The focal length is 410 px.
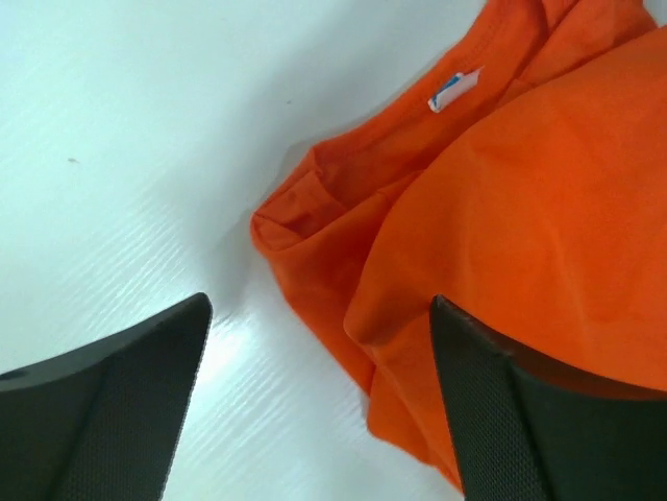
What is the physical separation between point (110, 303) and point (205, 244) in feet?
0.189

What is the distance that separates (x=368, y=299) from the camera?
0.177 metres

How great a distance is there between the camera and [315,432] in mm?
233

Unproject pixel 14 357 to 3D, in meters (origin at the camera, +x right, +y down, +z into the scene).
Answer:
(-0.164, 0.053, 0.208)

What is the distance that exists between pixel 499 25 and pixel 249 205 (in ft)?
0.538

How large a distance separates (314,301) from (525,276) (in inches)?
4.00

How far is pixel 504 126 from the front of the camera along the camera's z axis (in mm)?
185

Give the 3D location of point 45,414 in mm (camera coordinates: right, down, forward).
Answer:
(-47, 26, 66)

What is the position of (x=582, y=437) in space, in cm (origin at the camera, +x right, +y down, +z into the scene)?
(3.5, 2.6, 5.8)

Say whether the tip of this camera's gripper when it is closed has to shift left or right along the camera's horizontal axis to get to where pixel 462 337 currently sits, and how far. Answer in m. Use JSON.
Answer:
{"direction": "right", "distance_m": 0.041}

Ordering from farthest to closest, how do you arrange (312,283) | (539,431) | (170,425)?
(312,283), (170,425), (539,431)

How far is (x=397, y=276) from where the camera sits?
0.177m

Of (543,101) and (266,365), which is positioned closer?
(543,101)

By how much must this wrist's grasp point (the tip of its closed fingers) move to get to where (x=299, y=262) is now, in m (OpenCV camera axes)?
(-0.010, -0.013, 0.045)

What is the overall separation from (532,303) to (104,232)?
214 millimetres

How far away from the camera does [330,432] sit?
0.767 ft

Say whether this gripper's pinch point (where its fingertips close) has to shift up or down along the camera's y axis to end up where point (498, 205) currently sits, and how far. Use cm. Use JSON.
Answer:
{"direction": "up", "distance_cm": 3.9}

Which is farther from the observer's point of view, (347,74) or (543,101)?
(347,74)

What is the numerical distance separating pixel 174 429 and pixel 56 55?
0.608 ft

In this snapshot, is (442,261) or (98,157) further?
(98,157)

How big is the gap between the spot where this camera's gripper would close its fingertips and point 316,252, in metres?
0.049

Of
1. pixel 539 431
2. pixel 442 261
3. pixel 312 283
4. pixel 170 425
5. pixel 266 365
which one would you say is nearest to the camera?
pixel 539 431

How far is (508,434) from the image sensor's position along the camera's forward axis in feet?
0.267

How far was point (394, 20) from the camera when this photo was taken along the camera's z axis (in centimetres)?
21.1

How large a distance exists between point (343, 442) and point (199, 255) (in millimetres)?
133

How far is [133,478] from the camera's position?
0.095m

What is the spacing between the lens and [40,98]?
195 mm
